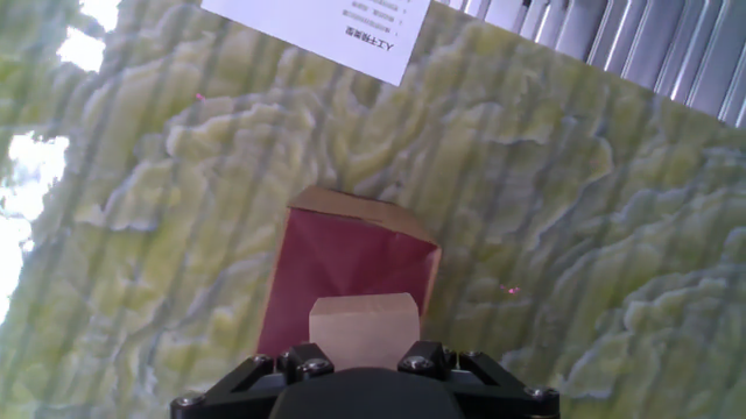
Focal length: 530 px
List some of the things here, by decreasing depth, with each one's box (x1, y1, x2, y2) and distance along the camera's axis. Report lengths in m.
1. white paper sheet: [202, 0, 430, 86], 0.525 m
2. red cardboard box: [258, 186, 442, 356], 0.316 m

